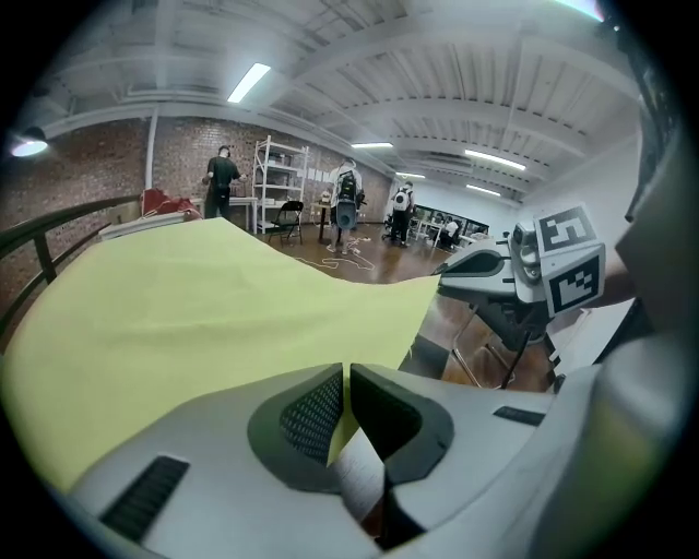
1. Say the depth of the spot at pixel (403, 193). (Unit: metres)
Roughly 3.629 metres.
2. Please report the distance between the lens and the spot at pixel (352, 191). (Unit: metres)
2.391 metres, roughly.
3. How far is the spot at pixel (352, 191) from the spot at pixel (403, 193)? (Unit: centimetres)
Straight line: 190.2 centimetres.
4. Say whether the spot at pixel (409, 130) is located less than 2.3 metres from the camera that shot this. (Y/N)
N
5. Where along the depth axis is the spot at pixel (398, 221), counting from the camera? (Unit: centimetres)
Around 413.4 centimetres.
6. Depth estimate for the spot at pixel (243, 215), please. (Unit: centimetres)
Maybe 328.5 centimetres.
